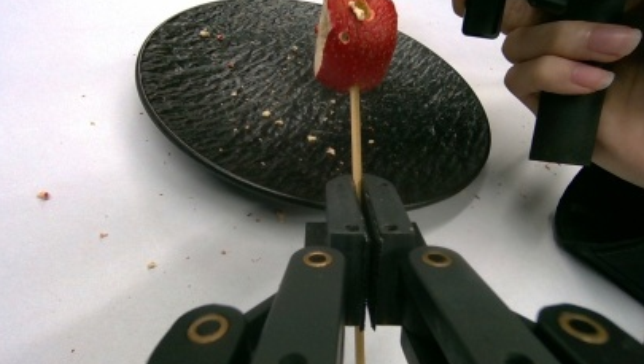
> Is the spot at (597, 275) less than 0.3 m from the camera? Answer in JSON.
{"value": true}
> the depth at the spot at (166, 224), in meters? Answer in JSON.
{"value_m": 0.143}
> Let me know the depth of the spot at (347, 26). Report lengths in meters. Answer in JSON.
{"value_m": 0.090}
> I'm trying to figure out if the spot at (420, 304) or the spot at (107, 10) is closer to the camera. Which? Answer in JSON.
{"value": "spot at (420, 304)"}
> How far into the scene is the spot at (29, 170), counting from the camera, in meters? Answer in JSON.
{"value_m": 0.146}
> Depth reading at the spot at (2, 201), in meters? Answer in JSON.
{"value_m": 0.134}
